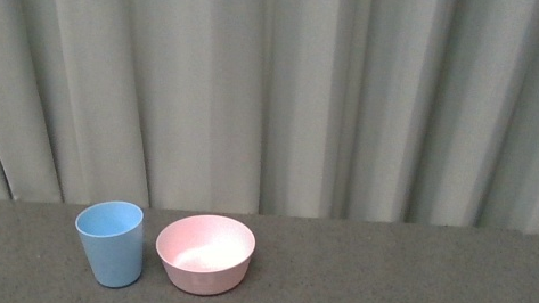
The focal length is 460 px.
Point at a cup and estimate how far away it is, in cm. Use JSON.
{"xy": [120, 263], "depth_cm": 53.0}
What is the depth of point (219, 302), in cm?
52.9
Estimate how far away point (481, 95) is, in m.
0.581
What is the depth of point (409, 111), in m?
0.601
